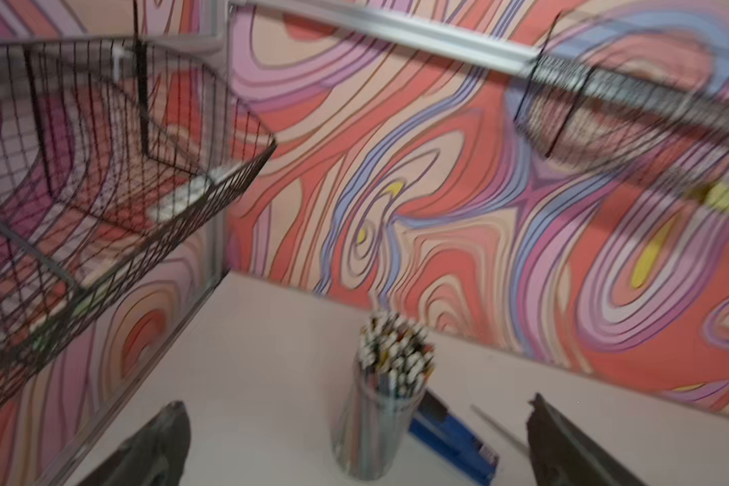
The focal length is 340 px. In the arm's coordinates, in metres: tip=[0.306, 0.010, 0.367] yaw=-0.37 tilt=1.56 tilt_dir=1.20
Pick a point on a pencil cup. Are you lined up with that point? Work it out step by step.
Pencil cup: pixel (377, 416)
Where the gripper would land if lowered vertically: below the picture
Error right in the picture ≈ 0.082 m
Error up in the picture ≈ 0.176 m
Picture right, in the arm's axes = (cos(yaw), sin(yaw)) = (cos(-0.37), sin(-0.37)) = (0.932, -0.362)
Picture up, in the arm's axes = (-sin(yaw), cos(yaw)) = (0.362, 0.932)
Move = error right × picture right + error up × picture up = 0.082 × (0.932, -0.362) + 0.176 × (0.362, 0.932) = (0.140, 0.134) m
Target = tip + move = (0.306, 0.010) + (0.140, 0.134) = (0.446, 0.144) m
Length of the move = √(0.140² + 0.134²) = 0.194 m
Lined up (within 0.02 m)? 0.194 ≥ 0.02, so no
